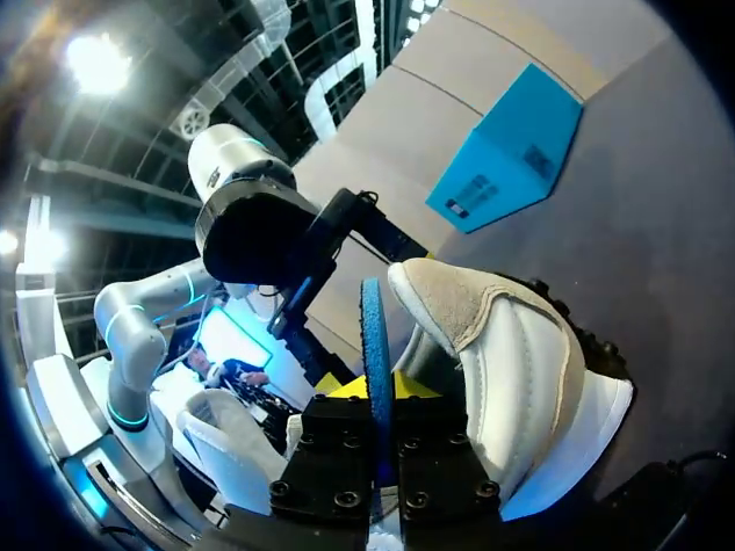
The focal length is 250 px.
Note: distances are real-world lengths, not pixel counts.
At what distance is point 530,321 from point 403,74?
7.243ft

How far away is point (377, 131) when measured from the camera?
5.487 ft

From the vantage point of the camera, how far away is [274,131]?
464.7 centimetres

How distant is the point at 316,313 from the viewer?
194.9cm

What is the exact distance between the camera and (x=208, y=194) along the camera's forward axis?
192mm

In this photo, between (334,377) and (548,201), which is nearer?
(334,377)

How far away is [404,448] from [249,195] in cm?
14.0

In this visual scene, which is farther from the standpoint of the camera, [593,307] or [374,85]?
[374,85]

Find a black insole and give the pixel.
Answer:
[373,335]

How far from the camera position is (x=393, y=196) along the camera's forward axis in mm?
1700

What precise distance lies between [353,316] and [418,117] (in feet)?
5.368

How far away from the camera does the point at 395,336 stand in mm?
599

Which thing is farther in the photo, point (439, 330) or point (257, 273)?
point (257, 273)

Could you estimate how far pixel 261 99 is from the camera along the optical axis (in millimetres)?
3862

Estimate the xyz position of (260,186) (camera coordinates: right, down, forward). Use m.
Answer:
(-0.067, -0.055, 0.134)

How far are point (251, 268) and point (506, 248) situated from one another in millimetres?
321

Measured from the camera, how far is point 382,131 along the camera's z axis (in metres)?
1.666

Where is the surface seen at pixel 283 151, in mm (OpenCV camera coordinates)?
(-2043, -2970, 5089)
